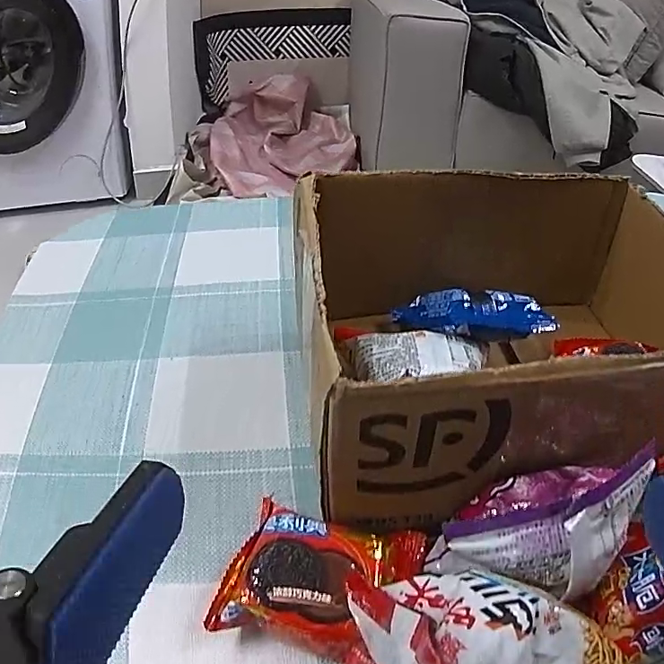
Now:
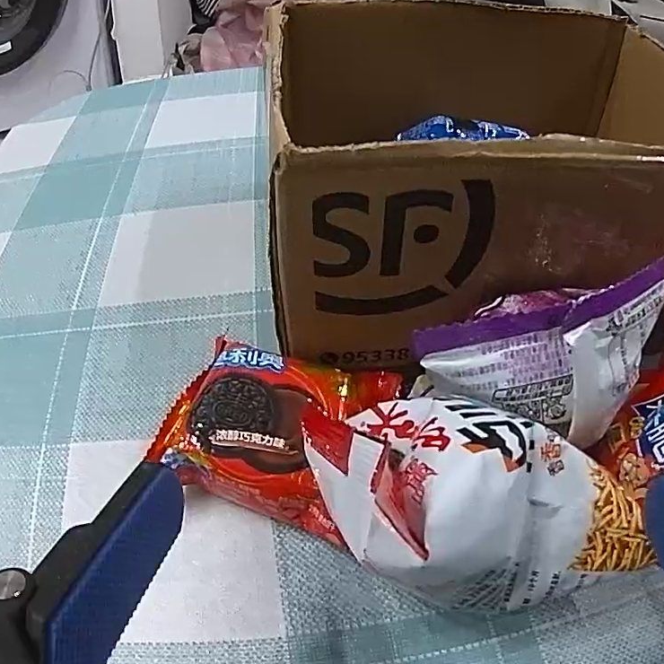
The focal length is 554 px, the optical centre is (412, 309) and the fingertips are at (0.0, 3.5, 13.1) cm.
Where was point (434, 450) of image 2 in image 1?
[463, 628]
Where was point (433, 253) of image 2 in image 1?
[458, 450]
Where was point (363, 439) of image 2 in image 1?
[403, 609]
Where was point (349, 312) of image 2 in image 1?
[384, 492]
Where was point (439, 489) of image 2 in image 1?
[467, 659]
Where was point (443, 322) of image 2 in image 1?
[466, 509]
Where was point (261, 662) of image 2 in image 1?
out of view
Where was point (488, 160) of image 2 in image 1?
[507, 385]
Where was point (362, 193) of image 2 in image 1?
[402, 414]
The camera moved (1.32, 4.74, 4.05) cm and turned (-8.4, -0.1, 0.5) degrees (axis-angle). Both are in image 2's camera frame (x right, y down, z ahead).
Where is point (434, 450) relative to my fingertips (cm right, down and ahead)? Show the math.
Same point in image 1: (463, 628)
Lens distortion: too large to triangulate
Depth ≈ 14.2 cm
Right of the camera = (x - centre x) × depth / focal length = (434 - 412) × 14.2 / 554 = 0.6 cm
Down from the camera = (y - centre y) × depth / focal length = (450 - 309) × 14.2 / 554 = 3.6 cm
From the fingertips = (right, down, depth) - fingertips = (0.6, 3.6, 14.2) - (0.0, 3.5, 13.1) = (0.6, 0.1, 1.1) cm
Is that point where the fingertips would close? maybe
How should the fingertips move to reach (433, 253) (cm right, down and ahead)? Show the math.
Same point in image 1: (458, 450)
Lens distortion: small
With the camera's turn undone = (458, 450) rotated by (8.4, 0.1, -0.5) degrees = (459, 366)
Disparity in y = 366 - 253 = 113 px
Pixels from centre = 366 - 309 = 57 px
Depth = (focal length × move down - pixels from centre × move ahead) / disparity = (554 × 4.74 - 57 × 4.05) / 113 = (2625.96 - 230.85) / 113 = 2395.11 / 113 = 21.2 cm
Right of the camera = (x - centre x) × depth / focal length = (433 - 412) × 21.2 / 554 = 0.8 cm
Down from the camera = (y - centre y) × depth / focal length = (253 - 309) × 21.2 / 554 = -2.1 cm
From the fingertips = (right, down, depth) - fingertips = (0.8, -2.1, 21.2) - (0.0, 3.5, 13.1) = (0.8, -5.6, 8.1) cm
Is that point where the fingertips would close? no
